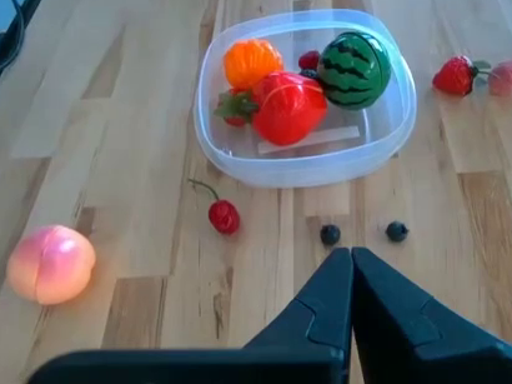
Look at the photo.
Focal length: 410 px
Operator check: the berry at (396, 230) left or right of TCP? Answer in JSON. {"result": "right"}
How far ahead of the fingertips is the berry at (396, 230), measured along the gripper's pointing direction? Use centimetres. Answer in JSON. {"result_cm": 17.4}
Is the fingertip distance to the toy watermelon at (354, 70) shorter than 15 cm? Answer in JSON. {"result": false}
